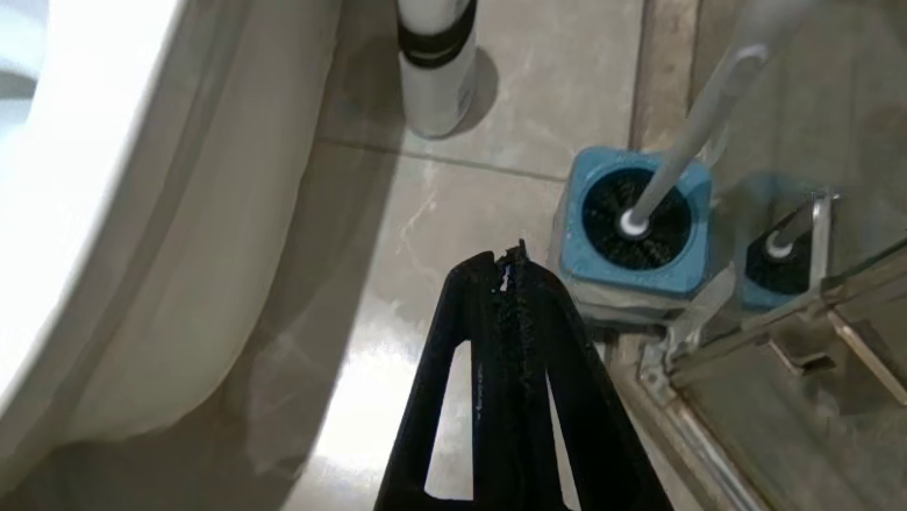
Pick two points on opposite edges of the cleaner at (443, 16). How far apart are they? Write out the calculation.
True size ≈ 6.0 cm
Edge pixels: (398, 16), (475, 16)
Size in the image = 475 - 398 = 77 px
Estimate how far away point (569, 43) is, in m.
0.756
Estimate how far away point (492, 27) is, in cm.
75.9
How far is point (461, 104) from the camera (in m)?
0.687
